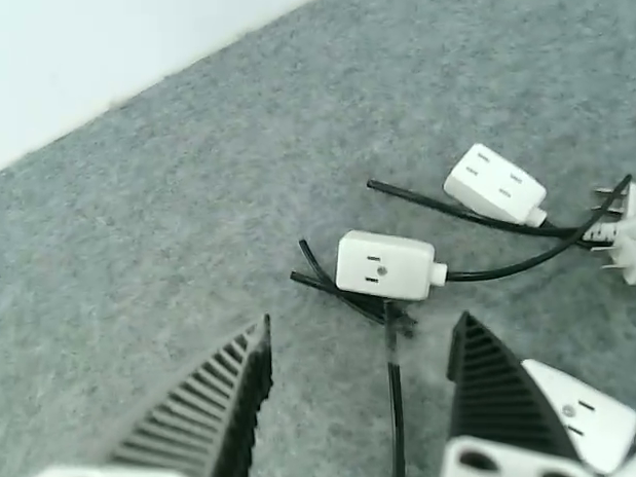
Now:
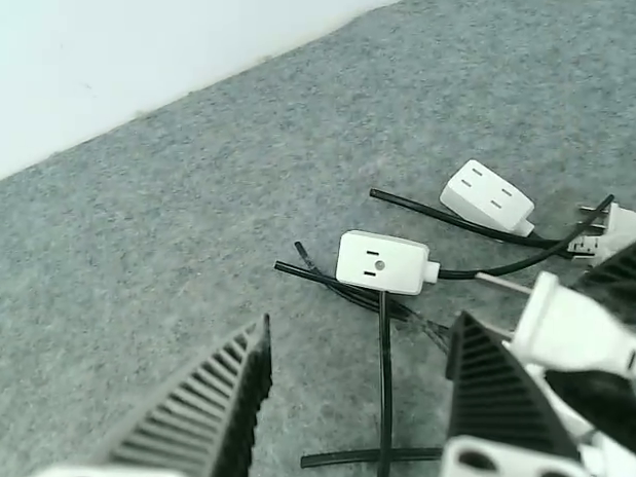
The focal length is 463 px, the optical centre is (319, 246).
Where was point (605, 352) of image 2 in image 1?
moved
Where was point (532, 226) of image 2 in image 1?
[545, 214]
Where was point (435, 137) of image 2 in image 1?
[434, 113]
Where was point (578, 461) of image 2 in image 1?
on the gripper
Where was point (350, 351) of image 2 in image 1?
[356, 361]
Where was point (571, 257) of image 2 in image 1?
[589, 248]
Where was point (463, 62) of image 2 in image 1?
[461, 25]
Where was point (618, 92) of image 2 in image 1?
[630, 51]
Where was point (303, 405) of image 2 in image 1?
[310, 423]
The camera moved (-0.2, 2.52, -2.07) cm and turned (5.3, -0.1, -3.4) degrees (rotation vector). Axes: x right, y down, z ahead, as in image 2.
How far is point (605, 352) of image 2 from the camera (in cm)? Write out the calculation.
In image 1: it moved, so can't triangulate
Estimated depth ≈ 10.7 cm
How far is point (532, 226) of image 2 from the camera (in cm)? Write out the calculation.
In image 1: (545, 214)
Lens distortion: small
With the camera's turn undone = (545, 214) rotated by (-5.3, 0.1, 3.4) degrees = (546, 270)
Parallax in y = 270 − 226 = 44 px
Pixels from centre = 270 − 246 = 24 px
Depth = (focal length × move down − pixels from centre × move ahead) ÷ parallax = (463 × 2.52 − 24 × (-2.07)) ÷ 44 = (1166.76 − (-49.68)) ÷ 44 = 1216.44 ÷ 44 = 27.6 cm
